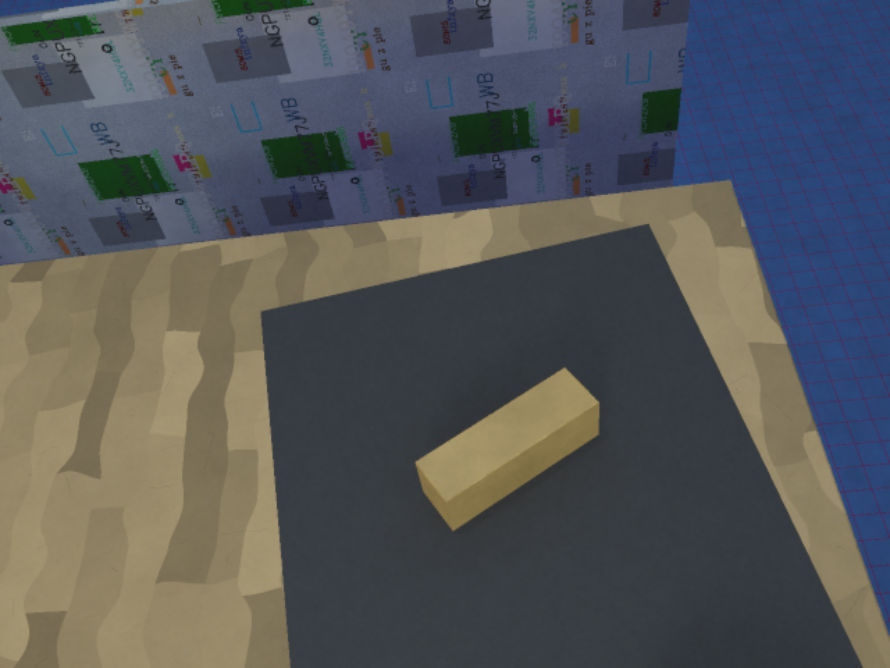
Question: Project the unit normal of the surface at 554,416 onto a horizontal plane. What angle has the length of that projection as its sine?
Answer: 0°

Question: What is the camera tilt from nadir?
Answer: 39°

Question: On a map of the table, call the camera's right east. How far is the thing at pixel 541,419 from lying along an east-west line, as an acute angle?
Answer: 33°

